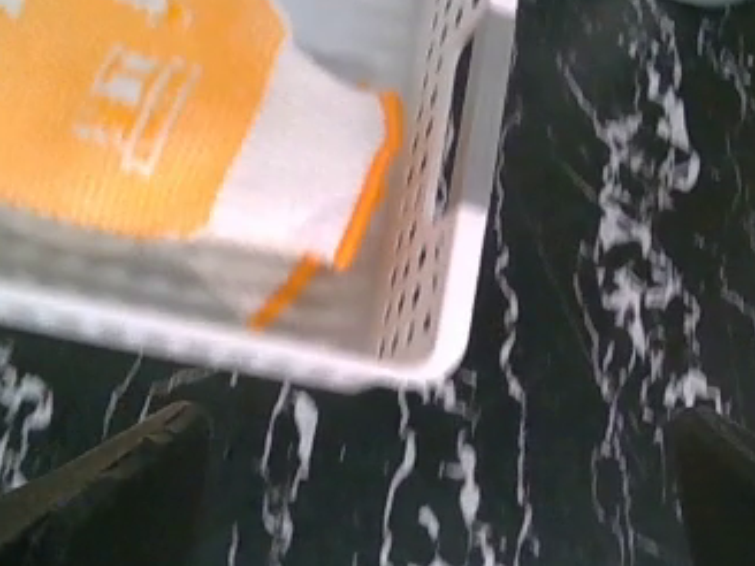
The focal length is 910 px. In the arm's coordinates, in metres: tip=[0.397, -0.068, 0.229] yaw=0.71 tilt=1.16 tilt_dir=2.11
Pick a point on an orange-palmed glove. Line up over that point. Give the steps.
Orange-palmed glove: pixel (77, 72)
Where the gripper would land: (244, 496)
Gap right in the picture ≈ -0.075 m
Gap up in the picture ≈ 0.146 m
Picture right, in the arm's axes = (cos(yaw), sin(yaw)) = (cos(0.71), sin(0.71)) = (0.758, 0.652)
Picture up, in the arm's axes = (-sin(yaw), cos(yaw)) = (-0.652, 0.758)
Move = gap right * picture right + gap up * picture up = -0.075 * (0.758, 0.652) + 0.146 * (-0.652, 0.758) = (-0.152, 0.062) m
Target = tip + move = (0.397, -0.068) + (-0.152, 0.062) = (0.245, -0.006) m
Distance to move = sqrt((-0.152)^2 + 0.062^2) = 0.164 m
Lined up to begin with (within 0.02 m)? 0.164 >= 0.02, so no
